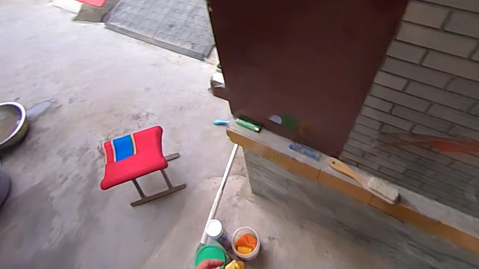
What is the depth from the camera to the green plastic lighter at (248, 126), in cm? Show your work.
Opposite edges: (235, 119), (261, 130)
Physical span across the view ≈ 8.6 cm
Span in the image = √((261 − 235)² + (130 − 119)²) = 28 px
Focal length ≈ 280 px
Depth = focal length × physical span / span in the image = 280 × 8.6 / 28 = 86.0 cm
